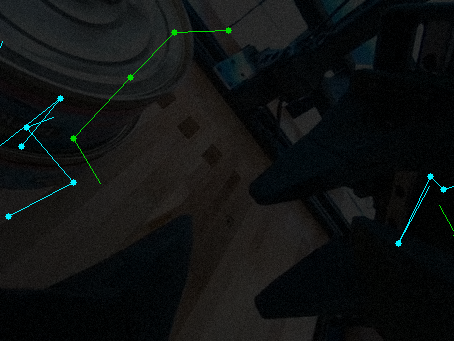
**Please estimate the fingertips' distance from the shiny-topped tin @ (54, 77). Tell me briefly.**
I'd put it at 7.8 cm.

